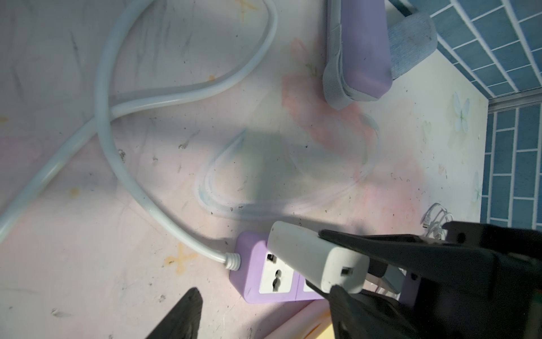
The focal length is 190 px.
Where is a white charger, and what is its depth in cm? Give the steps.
Location: (330, 265)
Endpoints: (306, 279), (325, 240)
Span in the image = √((325 − 306)² + (279 − 240)²) = 43 px
True span ≈ 2.7 cm
Distance = focal length × true span ÷ span in the image = 190 × 2.7 ÷ 43 = 11.9 cm
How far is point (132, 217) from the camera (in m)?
0.136
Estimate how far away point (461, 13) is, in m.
0.297
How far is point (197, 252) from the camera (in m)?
0.160
